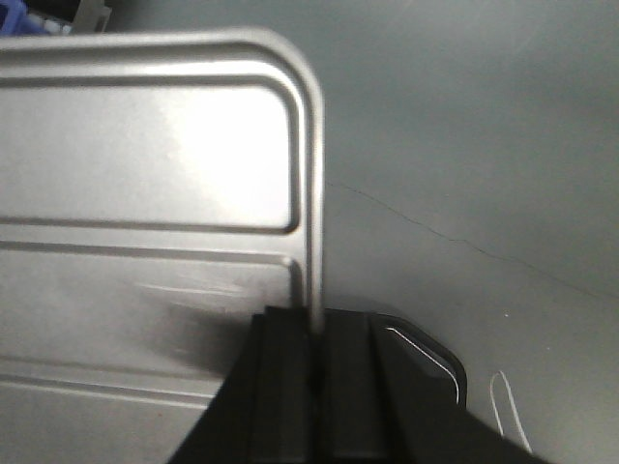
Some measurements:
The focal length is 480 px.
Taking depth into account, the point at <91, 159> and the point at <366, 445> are 0.088m apart.
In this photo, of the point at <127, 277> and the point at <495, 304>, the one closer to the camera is the point at <127, 277>.
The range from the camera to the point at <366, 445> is 0.074m.
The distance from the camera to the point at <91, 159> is 0.116m.
